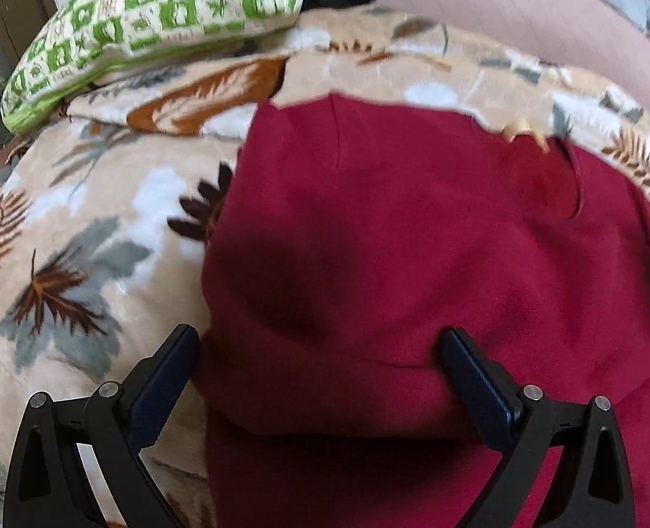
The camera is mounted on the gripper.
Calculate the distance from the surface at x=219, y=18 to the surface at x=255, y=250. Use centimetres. 27.6 cm
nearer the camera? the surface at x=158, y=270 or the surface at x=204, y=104 the surface at x=158, y=270
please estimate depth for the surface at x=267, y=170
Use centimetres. 12.7 cm
